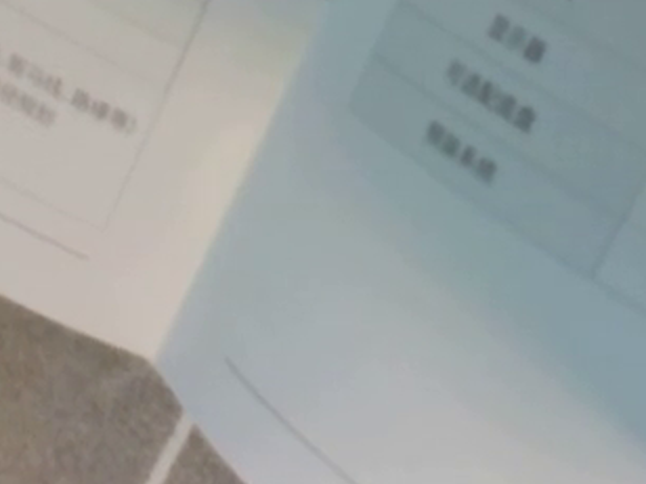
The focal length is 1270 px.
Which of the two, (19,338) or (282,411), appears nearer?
(282,411)

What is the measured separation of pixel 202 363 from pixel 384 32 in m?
0.054

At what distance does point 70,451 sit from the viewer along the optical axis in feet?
0.657

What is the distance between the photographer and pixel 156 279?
0.182m

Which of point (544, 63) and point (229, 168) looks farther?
point (229, 168)

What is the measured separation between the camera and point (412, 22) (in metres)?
0.155

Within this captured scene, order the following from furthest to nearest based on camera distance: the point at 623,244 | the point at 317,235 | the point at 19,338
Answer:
the point at 19,338
the point at 317,235
the point at 623,244

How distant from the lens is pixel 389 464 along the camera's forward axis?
0.158 meters

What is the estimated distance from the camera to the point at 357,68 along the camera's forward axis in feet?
0.527

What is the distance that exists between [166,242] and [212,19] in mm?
32

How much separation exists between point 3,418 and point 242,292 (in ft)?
0.191

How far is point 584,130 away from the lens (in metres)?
0.141

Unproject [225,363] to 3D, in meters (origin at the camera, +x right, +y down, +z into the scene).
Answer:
(-0.013, 0.017, 0.176)

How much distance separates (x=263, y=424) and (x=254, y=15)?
5.5 cm

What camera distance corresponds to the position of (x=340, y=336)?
6.41 inches

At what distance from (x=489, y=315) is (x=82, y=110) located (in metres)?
0.070

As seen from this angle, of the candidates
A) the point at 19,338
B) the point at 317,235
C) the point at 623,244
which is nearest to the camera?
the point at 623,244

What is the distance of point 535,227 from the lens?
0.145 meters

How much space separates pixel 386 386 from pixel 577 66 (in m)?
0.046

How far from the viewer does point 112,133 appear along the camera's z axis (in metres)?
0.184

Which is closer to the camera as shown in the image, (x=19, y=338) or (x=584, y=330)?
(x=584, y=330)

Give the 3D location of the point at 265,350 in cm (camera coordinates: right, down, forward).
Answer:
(-0.8, 1.5, 17.1)

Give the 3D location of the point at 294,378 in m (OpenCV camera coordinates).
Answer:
(-0.004, 0.018, 0.168)
